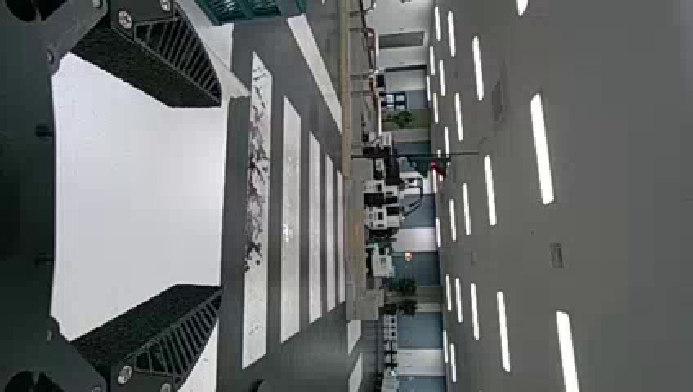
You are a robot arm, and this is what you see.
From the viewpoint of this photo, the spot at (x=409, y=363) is 14.9m away.
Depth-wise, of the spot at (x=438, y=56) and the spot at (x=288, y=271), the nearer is the spot at (x=288, y=271).
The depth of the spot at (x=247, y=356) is 2.3m.
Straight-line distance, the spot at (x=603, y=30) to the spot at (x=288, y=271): 3.3m.
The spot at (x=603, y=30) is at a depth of 2.8m.
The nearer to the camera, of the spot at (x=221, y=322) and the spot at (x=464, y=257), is the spot at (x=221, y=322).
